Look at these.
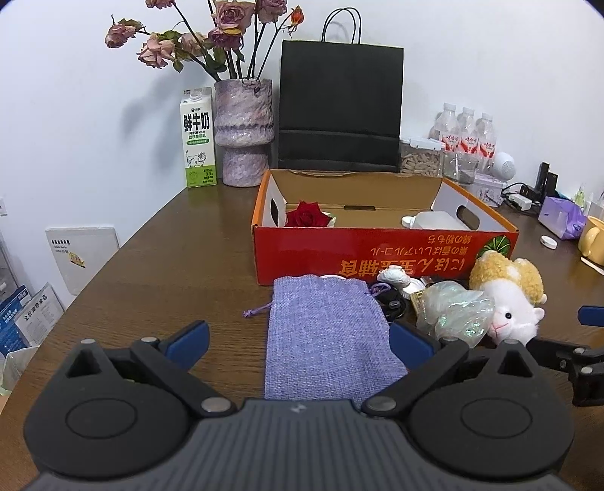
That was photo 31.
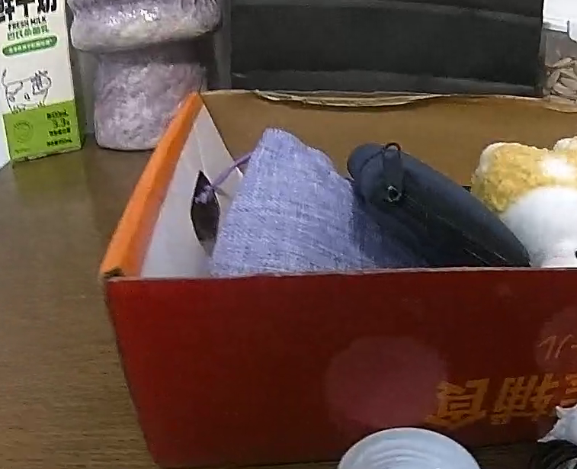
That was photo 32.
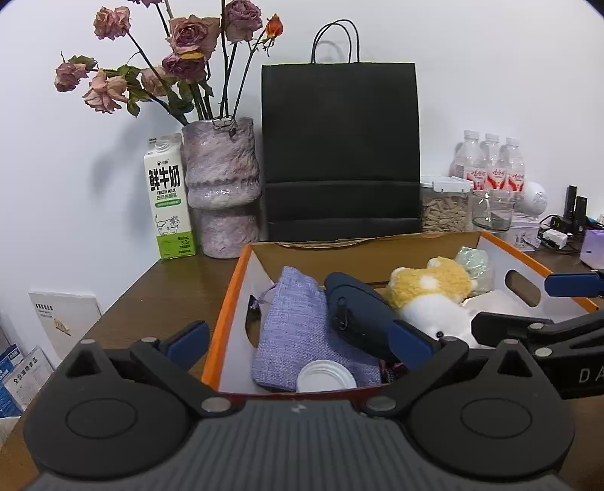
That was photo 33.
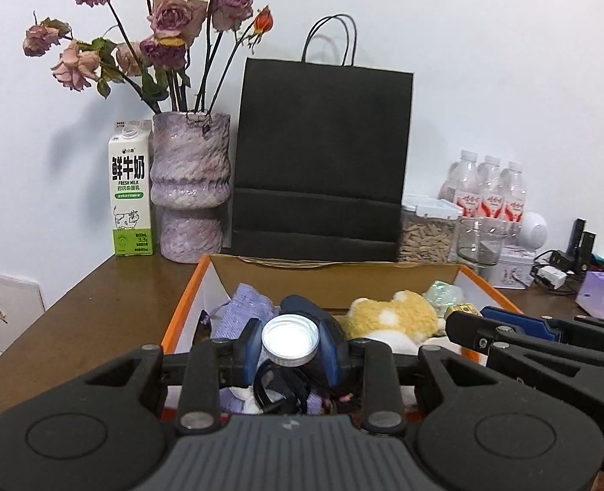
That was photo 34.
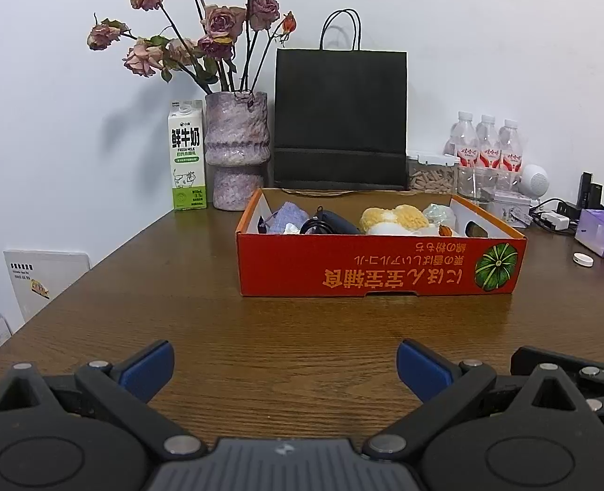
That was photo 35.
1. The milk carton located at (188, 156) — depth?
About 69.1 centimetres.
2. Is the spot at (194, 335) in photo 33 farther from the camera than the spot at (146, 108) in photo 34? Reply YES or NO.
NO.
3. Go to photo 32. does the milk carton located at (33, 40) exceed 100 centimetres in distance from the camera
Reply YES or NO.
NO.
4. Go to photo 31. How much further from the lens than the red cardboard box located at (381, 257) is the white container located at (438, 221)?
About 6.7 centimetres.
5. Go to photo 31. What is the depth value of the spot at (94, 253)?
About 85.2 centimetres.
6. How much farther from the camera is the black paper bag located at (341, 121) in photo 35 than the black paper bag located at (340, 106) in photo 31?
11.8 centimetres.
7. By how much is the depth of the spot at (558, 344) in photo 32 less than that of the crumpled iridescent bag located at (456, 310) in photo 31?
5.6 centimetres.
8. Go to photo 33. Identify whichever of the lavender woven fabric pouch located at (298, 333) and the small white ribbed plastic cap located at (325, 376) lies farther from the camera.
The lavender woven fabric pouch.
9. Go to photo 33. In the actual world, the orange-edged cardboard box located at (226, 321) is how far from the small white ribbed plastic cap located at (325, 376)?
About 8.0 centimetres.
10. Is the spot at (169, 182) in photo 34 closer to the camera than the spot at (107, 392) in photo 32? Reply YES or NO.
NO.
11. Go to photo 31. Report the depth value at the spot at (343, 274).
About 29.8 centimetres.
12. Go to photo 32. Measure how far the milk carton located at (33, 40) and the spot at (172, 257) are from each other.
About 39.5 centimetres.
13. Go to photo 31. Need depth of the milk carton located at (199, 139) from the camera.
About 57.4 centimetres.
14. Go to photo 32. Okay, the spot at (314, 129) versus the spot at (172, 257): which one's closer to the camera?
The spot at (172, 257).
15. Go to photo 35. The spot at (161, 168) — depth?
About 80.4 centimetres.
